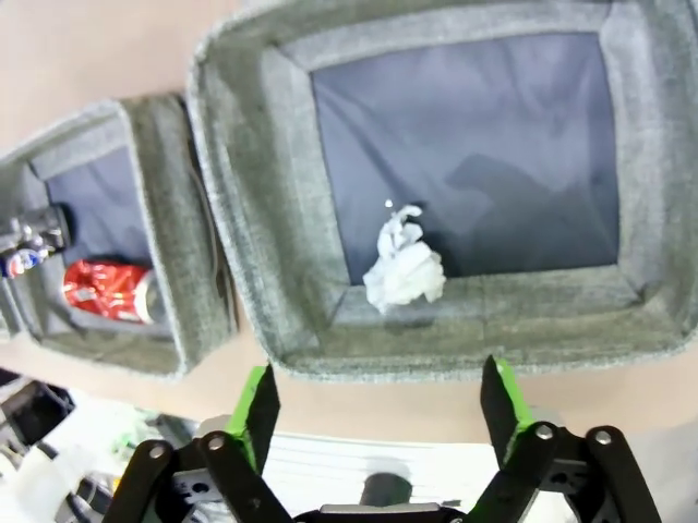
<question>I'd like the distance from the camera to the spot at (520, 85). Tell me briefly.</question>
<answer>The camera sees the spot at (520, 85) at a depth of 22.1 centimeters.</answer>
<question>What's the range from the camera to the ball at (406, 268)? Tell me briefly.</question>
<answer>The ball at (406, 268) sits 26.9 centimeters from the camera.</answer>
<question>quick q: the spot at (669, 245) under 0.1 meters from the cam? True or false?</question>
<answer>false</answer>
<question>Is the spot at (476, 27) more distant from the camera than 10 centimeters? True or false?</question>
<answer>true</answer>
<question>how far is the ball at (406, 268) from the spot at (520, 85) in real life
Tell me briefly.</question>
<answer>The distance from the spot at (520, 85) to the ball at (406, 268) is 14.5 centimeters.</answer>
